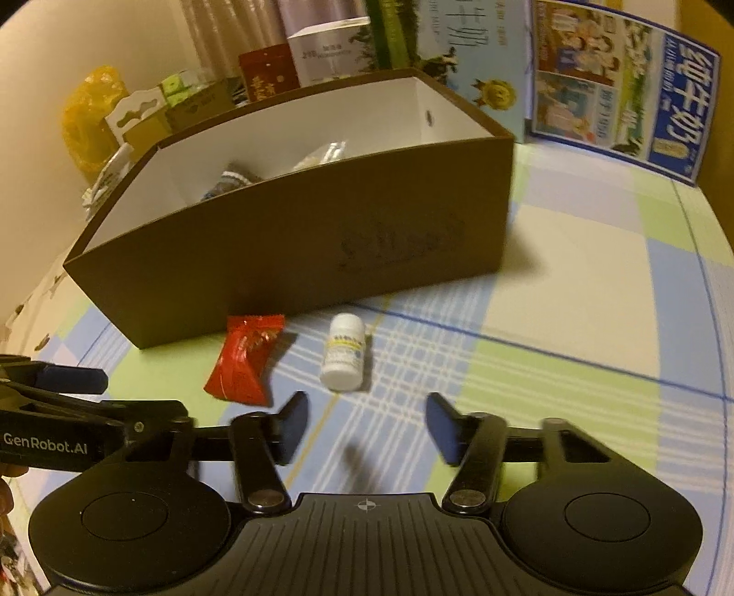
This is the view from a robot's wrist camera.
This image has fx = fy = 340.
Taking its longest dimension, the bottle at pixel [344, 353] measures about 5cm.
To fit around the bottle at pixel [344, 353], the fingers should spread 3cm.
In the real scene, the bottle at pixel [344, 353] and the packet at pixel [245, 358] are separated by 7cm, point to point.
